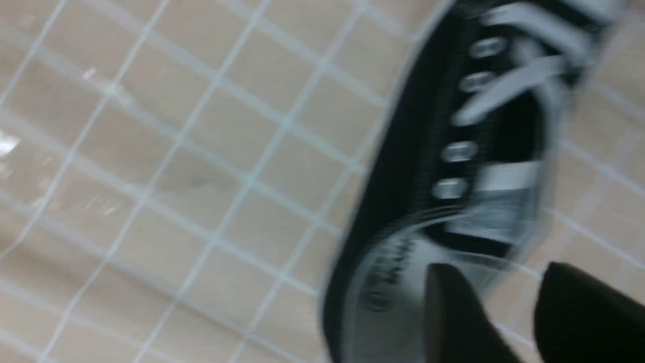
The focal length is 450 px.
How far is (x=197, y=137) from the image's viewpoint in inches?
10.60

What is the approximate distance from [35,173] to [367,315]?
20.8cm

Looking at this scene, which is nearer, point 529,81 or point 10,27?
point 529,81

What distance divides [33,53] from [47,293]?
138 millimetres

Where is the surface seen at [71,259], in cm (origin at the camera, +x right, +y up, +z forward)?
(-14.8, -4.3, 26.8)

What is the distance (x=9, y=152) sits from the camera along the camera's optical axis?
0.261 meters

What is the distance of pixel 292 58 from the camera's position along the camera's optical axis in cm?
26.9

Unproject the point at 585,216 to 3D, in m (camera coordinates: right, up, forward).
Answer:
(0.162, -0.018, 0.285)

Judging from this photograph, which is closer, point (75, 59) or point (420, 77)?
point (420, 77)

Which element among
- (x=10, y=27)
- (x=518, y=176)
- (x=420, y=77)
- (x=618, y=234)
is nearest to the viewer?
(x=518, y=176)

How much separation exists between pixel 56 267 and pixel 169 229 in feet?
0.223

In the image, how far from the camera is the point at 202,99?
0.268m

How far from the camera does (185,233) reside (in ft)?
0.892

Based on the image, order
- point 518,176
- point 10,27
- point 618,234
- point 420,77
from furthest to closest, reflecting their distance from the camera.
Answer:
point 618,234 > point 10,27 > point 420,77 > point 518,176

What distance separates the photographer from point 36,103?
261 millimetres

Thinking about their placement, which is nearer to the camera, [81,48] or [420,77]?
[420,77]

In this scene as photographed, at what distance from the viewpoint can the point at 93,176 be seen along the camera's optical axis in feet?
0.874

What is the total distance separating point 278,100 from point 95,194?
0.120 metres

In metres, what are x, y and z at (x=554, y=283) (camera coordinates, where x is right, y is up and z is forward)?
(0.055, -0.023, 0.110)

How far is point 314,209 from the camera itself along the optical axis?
0.276 m

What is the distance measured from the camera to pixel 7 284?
0.871 ft

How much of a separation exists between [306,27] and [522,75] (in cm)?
12.4

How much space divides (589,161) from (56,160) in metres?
0.320
